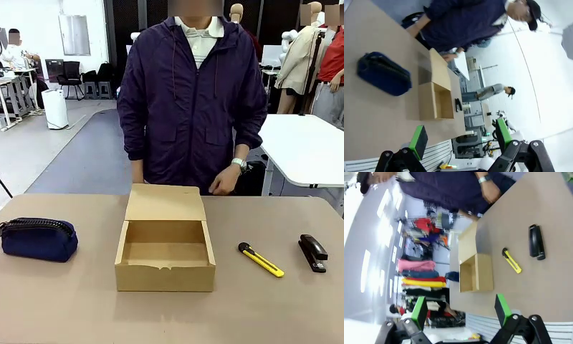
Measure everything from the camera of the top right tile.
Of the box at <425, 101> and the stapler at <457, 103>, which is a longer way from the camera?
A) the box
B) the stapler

B)

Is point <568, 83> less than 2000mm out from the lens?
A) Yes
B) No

B)

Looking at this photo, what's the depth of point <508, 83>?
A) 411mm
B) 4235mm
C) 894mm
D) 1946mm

B)

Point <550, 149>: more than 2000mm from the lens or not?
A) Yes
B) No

A)

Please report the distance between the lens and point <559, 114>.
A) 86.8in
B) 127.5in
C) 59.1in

B)

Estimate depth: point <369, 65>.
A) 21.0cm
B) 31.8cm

B)

